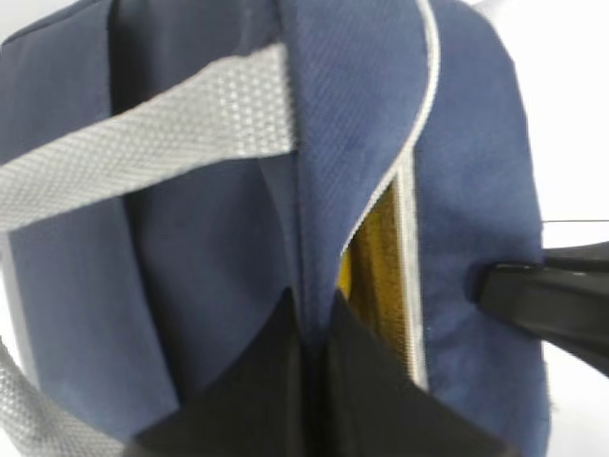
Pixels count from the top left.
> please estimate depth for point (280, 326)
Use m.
I'd say 0.094 meters.
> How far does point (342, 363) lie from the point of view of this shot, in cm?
Its depth is about 8.1 centimeters.
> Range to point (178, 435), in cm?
5.7 centimeters from the camera.
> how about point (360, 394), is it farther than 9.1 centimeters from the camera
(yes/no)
No
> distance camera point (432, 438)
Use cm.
Approximately 5.8 centimeters.
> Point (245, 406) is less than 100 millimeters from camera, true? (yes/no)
Yes
